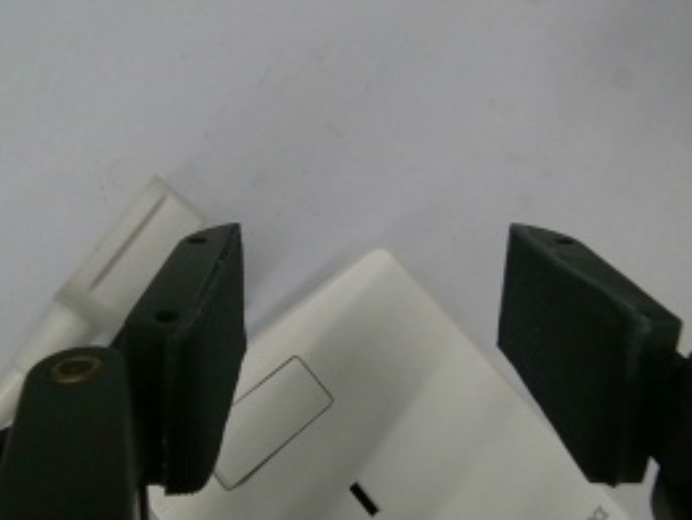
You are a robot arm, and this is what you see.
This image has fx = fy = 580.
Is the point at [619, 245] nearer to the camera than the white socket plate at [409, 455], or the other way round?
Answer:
the white socket plate at [409, 455]
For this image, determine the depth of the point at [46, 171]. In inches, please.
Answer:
roughly 6.6 in
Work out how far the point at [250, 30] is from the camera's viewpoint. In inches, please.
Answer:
roughly 7.4 in
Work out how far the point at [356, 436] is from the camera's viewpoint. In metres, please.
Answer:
roughly 0.125 m
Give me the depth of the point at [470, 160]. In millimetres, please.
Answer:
roughly 177 mm
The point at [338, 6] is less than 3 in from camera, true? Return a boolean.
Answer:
false
